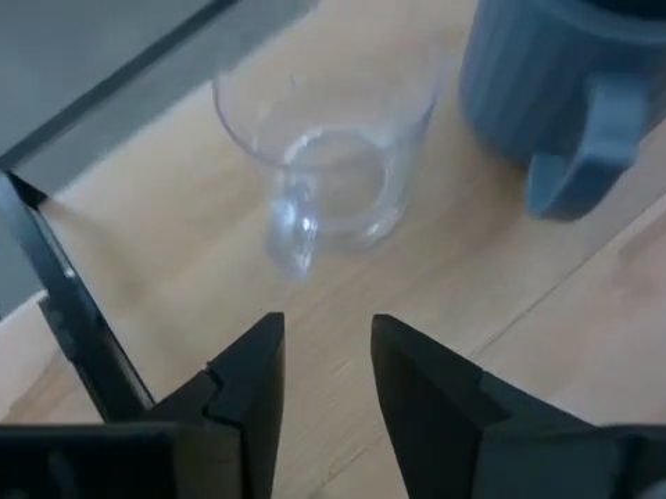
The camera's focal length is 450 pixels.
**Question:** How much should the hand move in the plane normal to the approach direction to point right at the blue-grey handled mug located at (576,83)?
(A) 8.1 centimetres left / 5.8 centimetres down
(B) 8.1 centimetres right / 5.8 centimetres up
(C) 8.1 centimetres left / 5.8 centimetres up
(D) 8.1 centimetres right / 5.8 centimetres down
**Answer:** B

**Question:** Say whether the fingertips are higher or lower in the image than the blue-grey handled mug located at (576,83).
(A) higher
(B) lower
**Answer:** B

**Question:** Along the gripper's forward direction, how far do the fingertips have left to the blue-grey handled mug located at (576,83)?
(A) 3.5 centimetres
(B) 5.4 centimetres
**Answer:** B

